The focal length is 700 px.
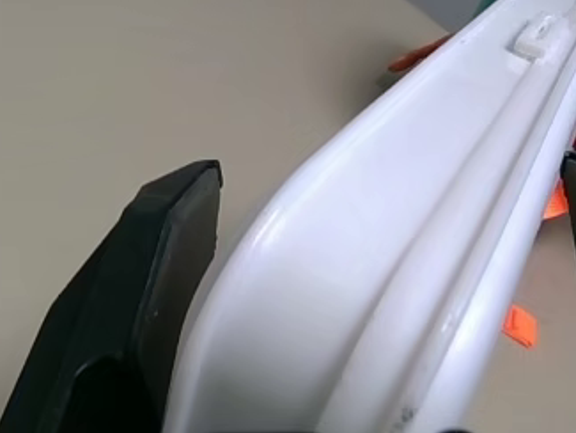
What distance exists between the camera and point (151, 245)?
0.101 m

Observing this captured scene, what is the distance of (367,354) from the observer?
0.084 meters

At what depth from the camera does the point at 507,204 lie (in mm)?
107

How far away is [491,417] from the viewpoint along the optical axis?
1.181ft

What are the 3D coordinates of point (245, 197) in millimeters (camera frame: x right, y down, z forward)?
(-23, -11, 393)

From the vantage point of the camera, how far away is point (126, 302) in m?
0.089

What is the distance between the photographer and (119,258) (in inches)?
3.83

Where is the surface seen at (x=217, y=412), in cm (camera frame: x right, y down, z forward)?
(-0.8, 2.3, 8.6)

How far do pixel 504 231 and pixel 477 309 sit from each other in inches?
0.69

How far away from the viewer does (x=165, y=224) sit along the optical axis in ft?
0.348

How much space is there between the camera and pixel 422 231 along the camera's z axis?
0.328 feet

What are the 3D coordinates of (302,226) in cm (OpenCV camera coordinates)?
(0.2, 0.1, 10.1)

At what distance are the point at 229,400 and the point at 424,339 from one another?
0.96 inches

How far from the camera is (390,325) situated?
86 millimetres
